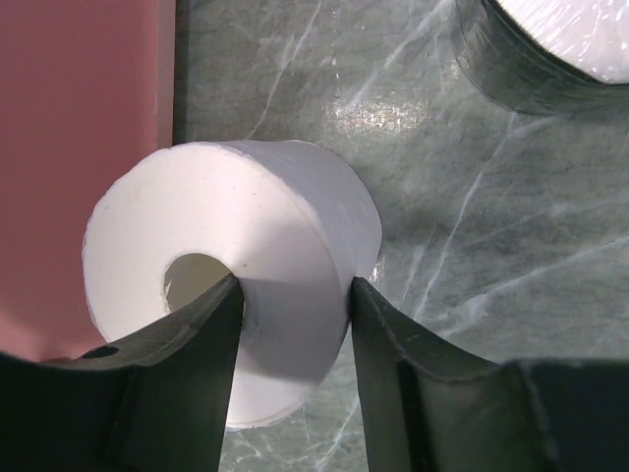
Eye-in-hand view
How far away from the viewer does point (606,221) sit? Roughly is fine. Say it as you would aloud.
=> nineteen centimetres
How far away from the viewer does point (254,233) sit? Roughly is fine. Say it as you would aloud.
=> thirteen centimetres
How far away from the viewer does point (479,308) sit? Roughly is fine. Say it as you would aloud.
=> twenty-two centimetres
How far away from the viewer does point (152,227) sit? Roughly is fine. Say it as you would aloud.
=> fourteen centimetres
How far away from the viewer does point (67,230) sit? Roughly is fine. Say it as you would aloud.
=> twenty-five centimetres
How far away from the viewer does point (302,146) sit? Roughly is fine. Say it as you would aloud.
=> twenty-one centimetres
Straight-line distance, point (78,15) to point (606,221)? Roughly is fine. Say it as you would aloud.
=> thirty centimetres
